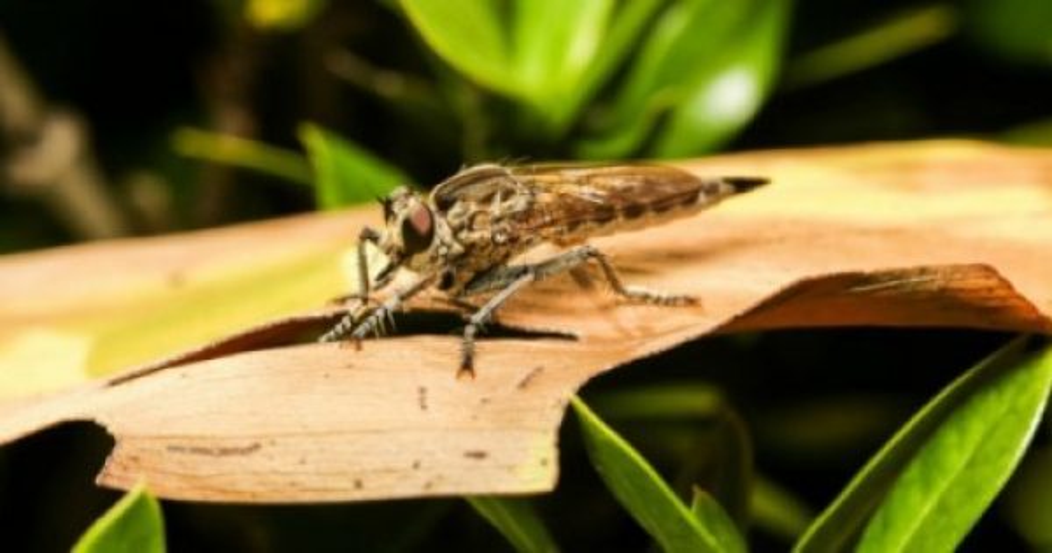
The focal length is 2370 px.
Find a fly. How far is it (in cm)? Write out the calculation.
Location: (516, 223)
Endpoints: (319, 339), (761, 178)
Size in the image = sqrt((761 - 319)^2 + (339 - 178)^2) = 470 px
Real size ≈ 2.4 cm
Distance from the camera = focal length * real size / size in the image = 2370 * 2.4 / 470 = 12.1 cm
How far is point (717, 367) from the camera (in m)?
0.148
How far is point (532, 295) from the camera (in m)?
0.117
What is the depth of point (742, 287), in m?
0.112
